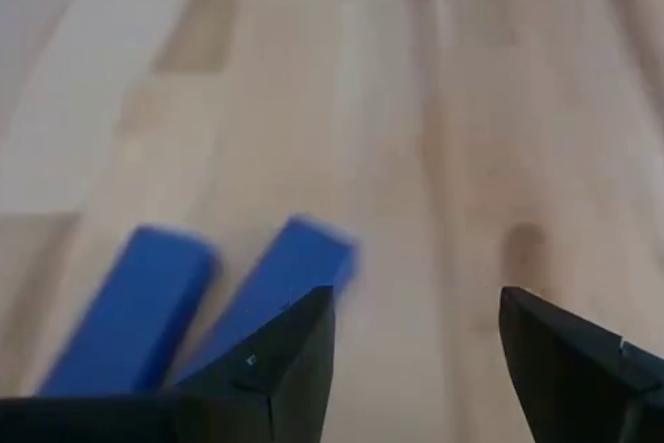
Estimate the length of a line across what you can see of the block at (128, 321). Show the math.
True size ≈ 2.6 cm
Opposite edges: (92, 300), (175, 349)
Size in pixels = sqrt((175 - 92)^2 + (349 - 300)^2) = 96 px
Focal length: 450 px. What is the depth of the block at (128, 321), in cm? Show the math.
Depth = focal length * true size / size in pixels = 450 * 2.6 / 96 = 12.2 cm
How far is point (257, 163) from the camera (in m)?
0.169
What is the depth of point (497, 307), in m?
0.144
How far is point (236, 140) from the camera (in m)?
0.174
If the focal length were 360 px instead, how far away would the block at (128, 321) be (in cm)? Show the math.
Depth = focal length * true size / size in pixels = 360 * 2.6 / 96 = 9.8 cm
